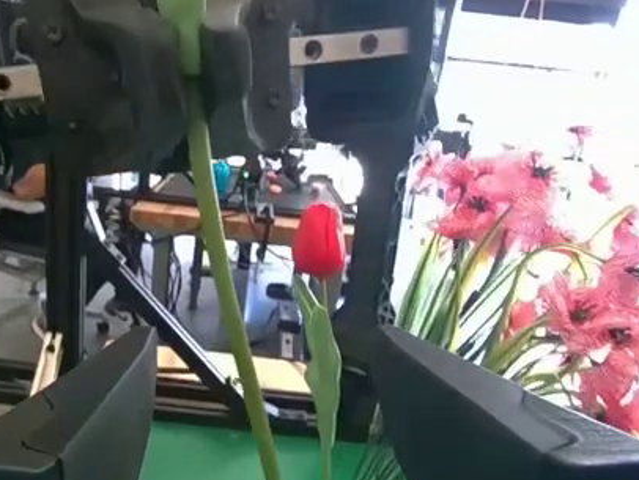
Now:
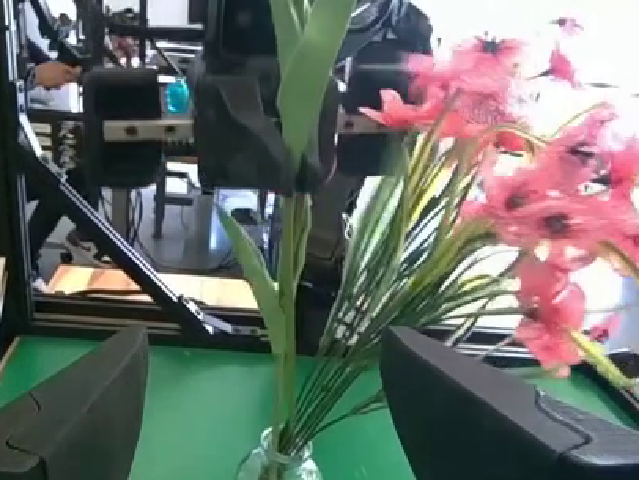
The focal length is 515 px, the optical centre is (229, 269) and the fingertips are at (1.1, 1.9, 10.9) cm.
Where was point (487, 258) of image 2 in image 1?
[544, 359]
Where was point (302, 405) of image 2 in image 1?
out of view
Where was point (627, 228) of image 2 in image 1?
out of view
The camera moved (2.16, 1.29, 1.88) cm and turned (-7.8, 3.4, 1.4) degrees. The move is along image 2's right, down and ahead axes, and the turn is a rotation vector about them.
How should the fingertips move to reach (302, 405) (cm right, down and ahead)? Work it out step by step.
In image 1: out of view, so can't triangulate
Depth ≈ 32.0 cm
Right of the camera = (x - centre x) × depth / focal length = (302 - 229) × 32.0 / 515 = 4.5 cm
Down from the camera = (y - centre y) × depth / focal length = (405 - 269) × 32.0 / 515 = 8.5 cm
From the fingertips = (right, down, depth) - fingertips = (4.5, 8.5, 32.0) - (1.1, 1.9, 10.9) = (3.4, 6.6, 21.1) cm
Is that point where the fingertips would close? no
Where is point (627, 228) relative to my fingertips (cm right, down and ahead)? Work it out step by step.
In image 1: out of view, so can't triangulate
Depth ≈ 18.0 cm
Right of the camera ≈ 14.1 cm
Down from the camera ≈ -1.4 cm
From the fingertips = (right, down, depth) - fingertips = (14.1, -1.4, 18.0) - (1.1, 1.9, 10.9) = (13.0, -3.3, 7.1) cm
Is that point where the fingertips would close? no
